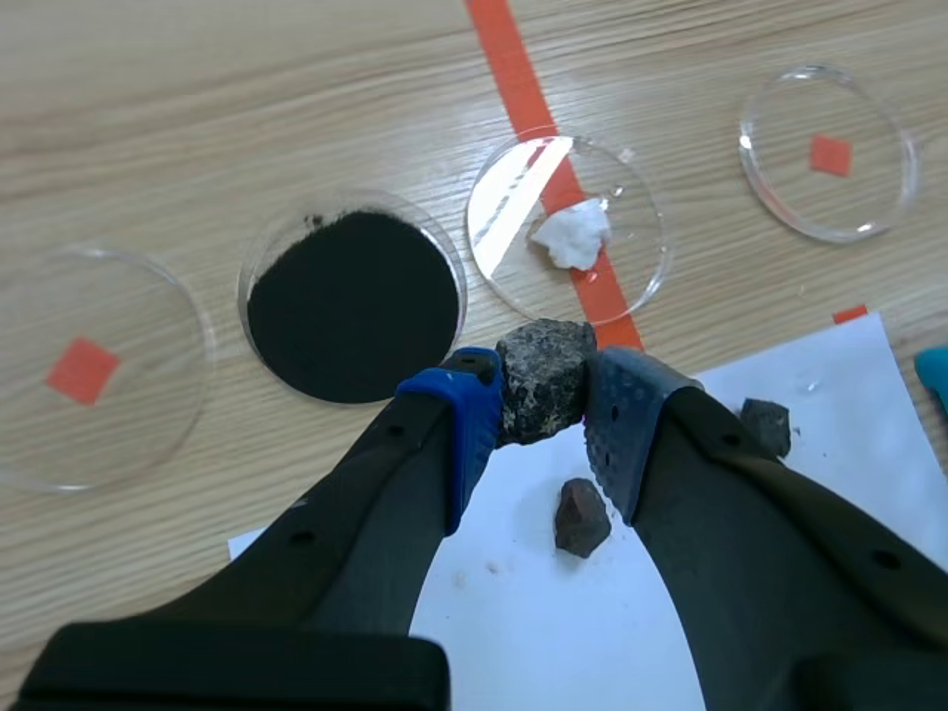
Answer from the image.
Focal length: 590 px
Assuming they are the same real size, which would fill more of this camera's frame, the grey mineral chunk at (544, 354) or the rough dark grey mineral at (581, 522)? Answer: the grey mineral chunk
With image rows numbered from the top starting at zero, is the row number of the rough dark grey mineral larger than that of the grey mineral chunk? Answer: yes
